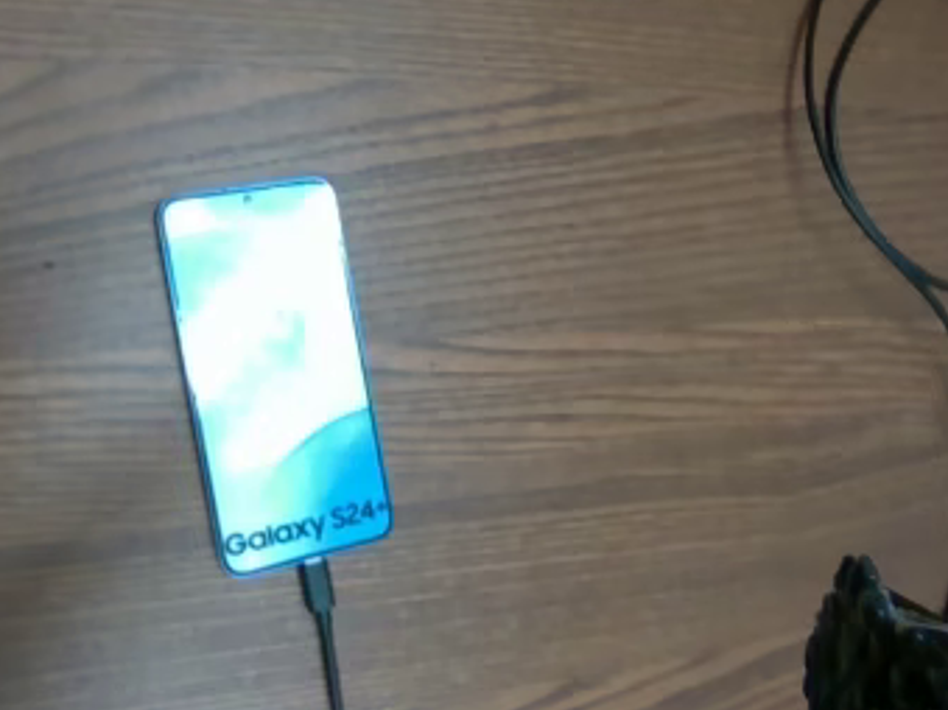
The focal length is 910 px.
[request] If we moved the phone instead of the camera, which way sideways would it need to go to be horizontally centred in the photo? Return JSON.
[reply] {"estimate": "right"}
[request] Would a 1.9 inches gap between the fingers be too small for the phone? Return JSON.
[reply] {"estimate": true}
